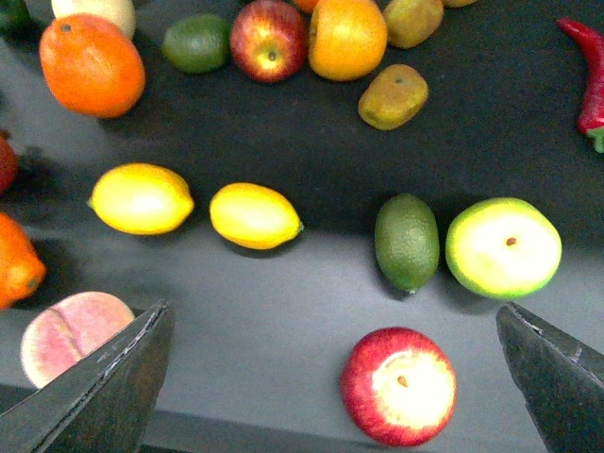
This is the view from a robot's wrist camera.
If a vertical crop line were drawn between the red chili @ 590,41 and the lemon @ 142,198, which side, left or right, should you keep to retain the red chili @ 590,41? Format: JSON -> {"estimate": "right"}
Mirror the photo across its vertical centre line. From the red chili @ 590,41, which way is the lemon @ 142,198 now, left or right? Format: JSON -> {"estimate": "right"}
